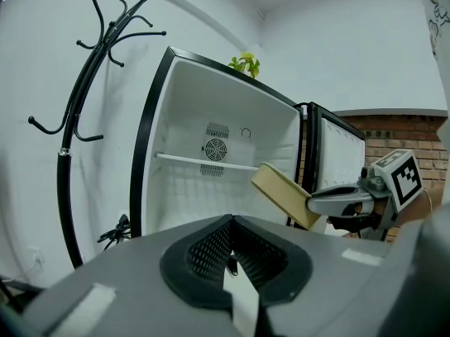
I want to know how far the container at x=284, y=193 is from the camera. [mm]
Approximately 207 mm
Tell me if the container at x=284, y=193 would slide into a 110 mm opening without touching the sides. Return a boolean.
True
